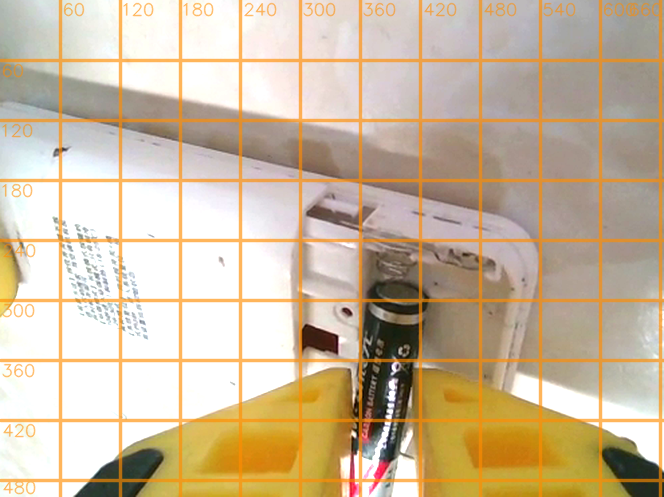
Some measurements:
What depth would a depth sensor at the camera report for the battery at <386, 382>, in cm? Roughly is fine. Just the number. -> 9
